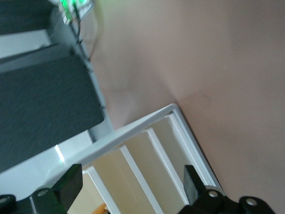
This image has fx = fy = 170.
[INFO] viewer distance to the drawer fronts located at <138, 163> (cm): 32.5
